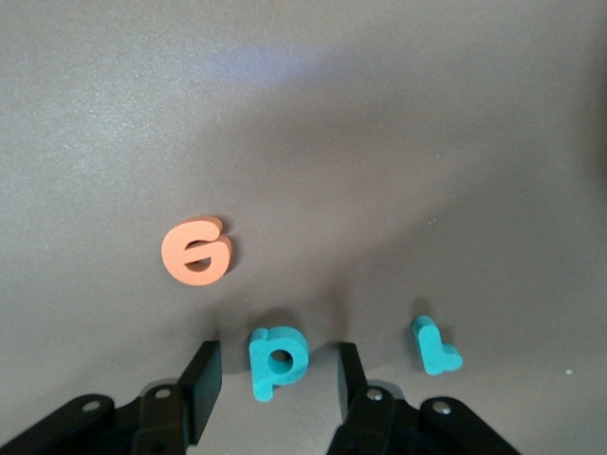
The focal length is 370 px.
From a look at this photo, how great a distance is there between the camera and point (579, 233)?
14.8 centimetres

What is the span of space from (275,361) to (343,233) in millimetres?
64

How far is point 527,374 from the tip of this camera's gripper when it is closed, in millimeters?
113

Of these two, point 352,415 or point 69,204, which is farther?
point 69,204

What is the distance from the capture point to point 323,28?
12.4cm

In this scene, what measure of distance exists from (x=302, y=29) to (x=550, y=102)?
0.309 feet

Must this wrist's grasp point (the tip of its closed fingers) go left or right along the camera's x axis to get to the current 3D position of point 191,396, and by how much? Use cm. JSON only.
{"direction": "left", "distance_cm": 2.7}

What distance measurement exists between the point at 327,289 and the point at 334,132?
0.06 m

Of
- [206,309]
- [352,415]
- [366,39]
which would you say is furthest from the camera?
[206,309]

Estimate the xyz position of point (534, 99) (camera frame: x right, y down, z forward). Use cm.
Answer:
(8.4, -4.8, 13.3)

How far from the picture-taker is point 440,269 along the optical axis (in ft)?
0.50

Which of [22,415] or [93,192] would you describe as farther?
[22,415]

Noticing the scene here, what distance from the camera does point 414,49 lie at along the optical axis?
0.13 meters

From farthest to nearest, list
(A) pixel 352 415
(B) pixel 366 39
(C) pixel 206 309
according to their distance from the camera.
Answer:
(C) pixel 206 309, (B) pixel 366 39, (A) pixel 352 415

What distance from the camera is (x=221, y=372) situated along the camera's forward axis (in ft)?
0.53

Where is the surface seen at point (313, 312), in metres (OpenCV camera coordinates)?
(0.003, 0.035, 0.155)

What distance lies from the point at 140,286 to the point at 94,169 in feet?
0.16

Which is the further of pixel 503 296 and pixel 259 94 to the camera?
pixel 503 296

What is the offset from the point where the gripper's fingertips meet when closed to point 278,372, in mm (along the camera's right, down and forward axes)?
(-1, 1, -10)

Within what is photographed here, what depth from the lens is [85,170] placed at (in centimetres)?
13.5

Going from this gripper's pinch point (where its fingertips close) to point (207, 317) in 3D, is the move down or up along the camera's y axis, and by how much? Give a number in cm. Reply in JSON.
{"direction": "up", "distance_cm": 2.3}

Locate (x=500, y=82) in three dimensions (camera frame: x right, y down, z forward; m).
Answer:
(0.070, -0.053, 0.131)

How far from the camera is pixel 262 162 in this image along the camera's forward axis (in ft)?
0.45

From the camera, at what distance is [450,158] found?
13.8 cm

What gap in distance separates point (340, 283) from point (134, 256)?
0.08m

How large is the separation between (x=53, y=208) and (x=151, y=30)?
0.07 m

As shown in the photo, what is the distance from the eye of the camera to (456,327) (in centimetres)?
15.9
